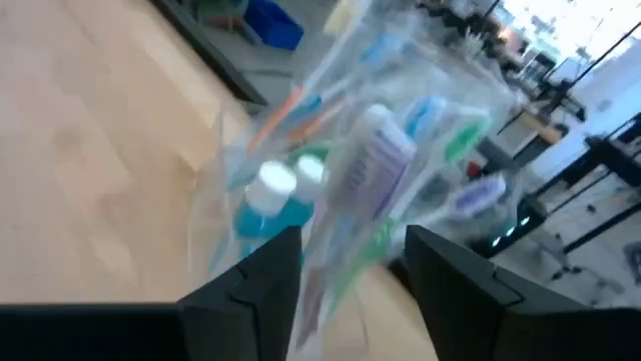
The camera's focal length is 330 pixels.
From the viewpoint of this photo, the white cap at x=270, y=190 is 172 mm away.
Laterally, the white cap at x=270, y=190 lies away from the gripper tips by 38 mm to the left.
